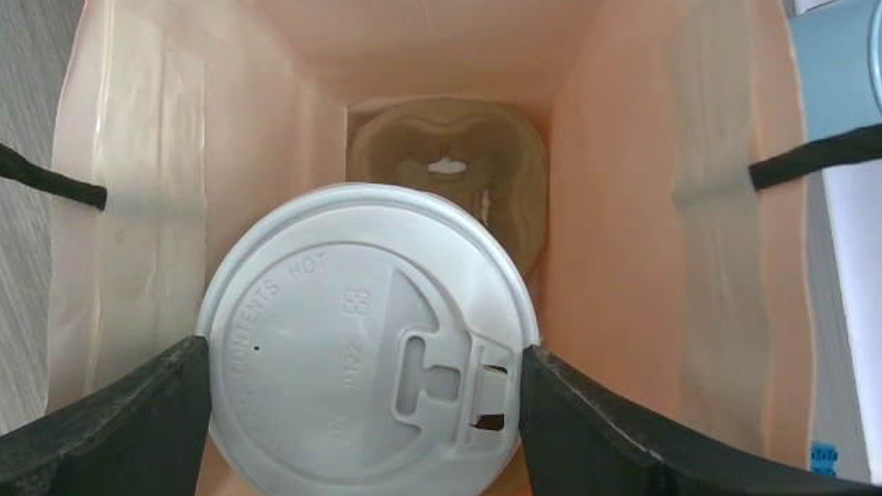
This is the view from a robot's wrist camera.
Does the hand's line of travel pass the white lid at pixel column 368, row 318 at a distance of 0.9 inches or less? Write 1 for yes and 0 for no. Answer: 1
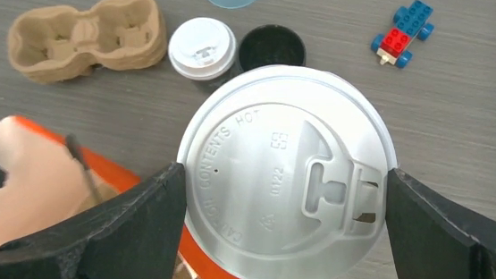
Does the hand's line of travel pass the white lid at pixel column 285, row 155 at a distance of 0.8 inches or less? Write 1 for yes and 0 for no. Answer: 1
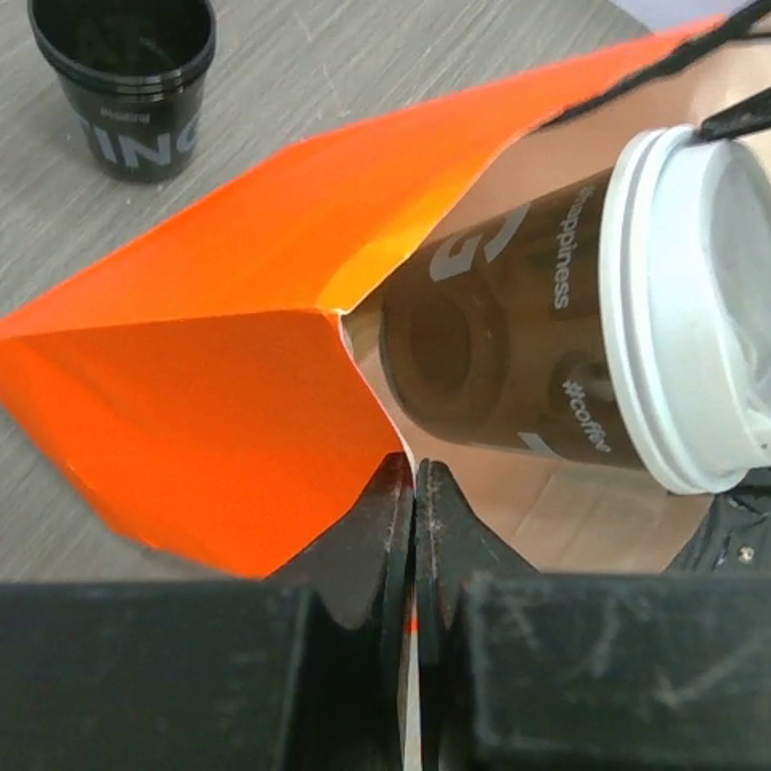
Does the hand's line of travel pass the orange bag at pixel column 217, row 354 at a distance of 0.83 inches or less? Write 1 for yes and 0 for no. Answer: 0
